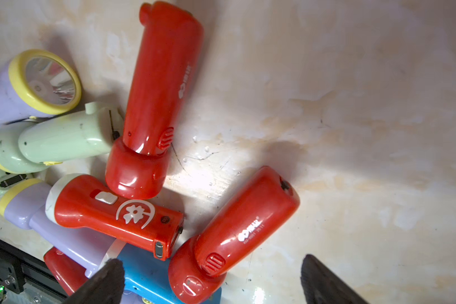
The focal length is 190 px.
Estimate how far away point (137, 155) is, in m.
0.133
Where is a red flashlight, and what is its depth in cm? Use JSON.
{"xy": [264, 203], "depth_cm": 12.0}
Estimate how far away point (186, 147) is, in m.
0.163
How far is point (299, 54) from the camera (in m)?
0.122
